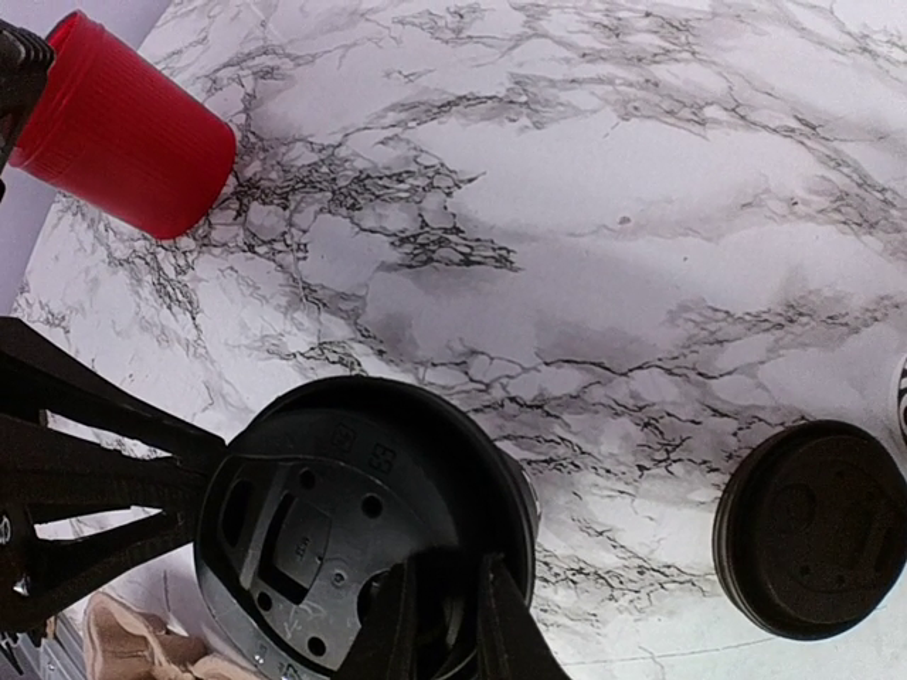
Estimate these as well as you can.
If this camera image were flipped horizontally twice, which side of the glossy red cup would the black lid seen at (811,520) be on: left or right? right
If I tell the robot to shift its gripper rightward in the camera frame, will that help it reach the glossy red cup? no
Which edge of the black lid, left or right as the camera sees it, should a person grab to hold it at the end nearest the gripper? left
Cutting away the image from the bottom up, is the black lid gone before the glossy red cup? yes
For which would a laser rangefinder at the camera measure a shorter light flight time: the glossy red cup or the black lid? the black lid
Of the glossy red cup and the black lid, is the black lid the one that isn't nearer the camera? no
